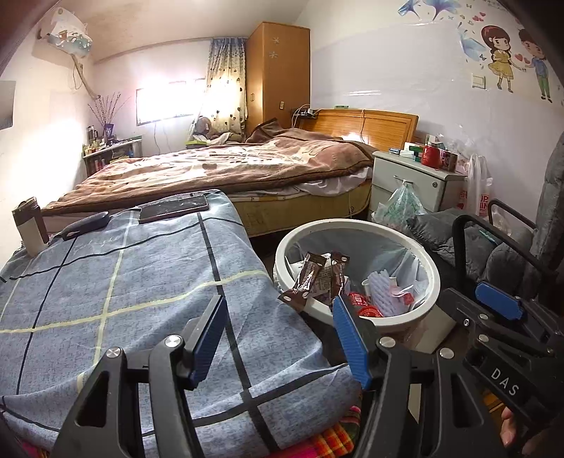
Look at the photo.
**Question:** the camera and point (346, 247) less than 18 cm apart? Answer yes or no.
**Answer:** No.

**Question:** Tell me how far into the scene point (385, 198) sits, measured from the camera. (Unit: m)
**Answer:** That's 0.905 m.

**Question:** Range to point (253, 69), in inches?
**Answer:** It's about 74.8 in away.

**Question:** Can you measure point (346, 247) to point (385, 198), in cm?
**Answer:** Just about 66.8 cm.

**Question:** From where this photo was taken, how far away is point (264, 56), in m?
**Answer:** It's roughly 1.606 m from the lens.

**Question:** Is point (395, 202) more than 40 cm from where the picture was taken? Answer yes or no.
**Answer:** Yes.

